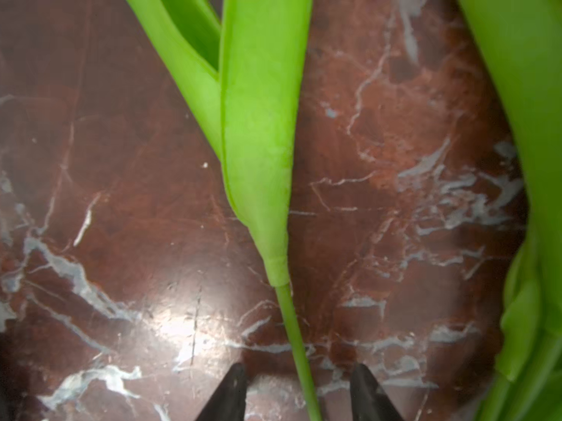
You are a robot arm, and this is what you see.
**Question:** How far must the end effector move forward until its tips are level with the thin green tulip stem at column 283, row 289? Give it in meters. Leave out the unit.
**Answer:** 0.010

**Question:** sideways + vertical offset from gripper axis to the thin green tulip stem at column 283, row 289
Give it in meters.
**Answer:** left by 0.003, then up by 0.029

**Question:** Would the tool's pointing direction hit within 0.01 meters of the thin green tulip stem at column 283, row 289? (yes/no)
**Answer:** no

